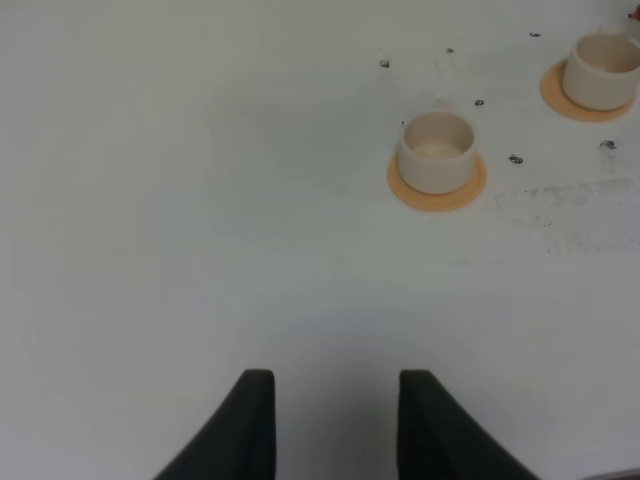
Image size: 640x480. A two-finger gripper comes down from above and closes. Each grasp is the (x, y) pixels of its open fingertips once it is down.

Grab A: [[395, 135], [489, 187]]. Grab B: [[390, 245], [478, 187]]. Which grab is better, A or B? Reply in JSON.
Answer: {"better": "A", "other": "slips"}

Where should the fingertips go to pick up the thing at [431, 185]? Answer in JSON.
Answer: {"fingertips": [[383, 159], [490, 166]]}

